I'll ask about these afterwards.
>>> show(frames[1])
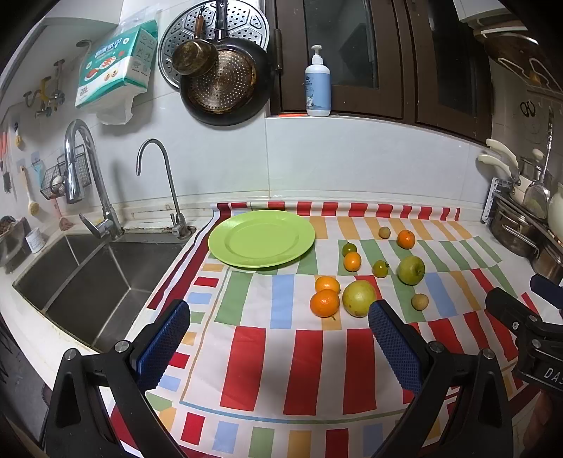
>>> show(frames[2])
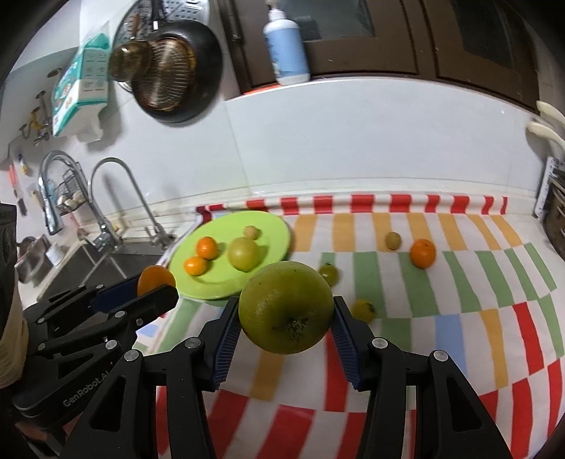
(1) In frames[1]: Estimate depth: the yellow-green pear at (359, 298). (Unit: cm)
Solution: 26.1 cm
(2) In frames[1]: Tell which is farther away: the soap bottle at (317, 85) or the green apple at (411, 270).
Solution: the soap bottle
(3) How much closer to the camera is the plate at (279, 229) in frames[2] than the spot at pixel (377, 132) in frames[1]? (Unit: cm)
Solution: 6.6 cm
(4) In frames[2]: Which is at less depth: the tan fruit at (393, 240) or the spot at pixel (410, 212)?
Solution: the tan fruit at (393, 240)
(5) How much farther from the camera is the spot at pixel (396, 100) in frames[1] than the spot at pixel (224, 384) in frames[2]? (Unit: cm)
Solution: 24.1 cm
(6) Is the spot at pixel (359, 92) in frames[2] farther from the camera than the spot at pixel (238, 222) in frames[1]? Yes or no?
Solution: no
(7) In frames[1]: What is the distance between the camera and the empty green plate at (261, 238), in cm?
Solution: 45.9 cm
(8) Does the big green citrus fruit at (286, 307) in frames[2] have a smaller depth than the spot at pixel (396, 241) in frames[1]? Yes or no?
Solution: yes
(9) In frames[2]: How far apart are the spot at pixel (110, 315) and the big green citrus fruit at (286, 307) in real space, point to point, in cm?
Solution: 10.3 cm
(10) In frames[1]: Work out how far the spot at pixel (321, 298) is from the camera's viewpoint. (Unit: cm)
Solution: 27.3 cm
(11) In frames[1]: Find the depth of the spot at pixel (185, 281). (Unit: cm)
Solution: 35.3 cm
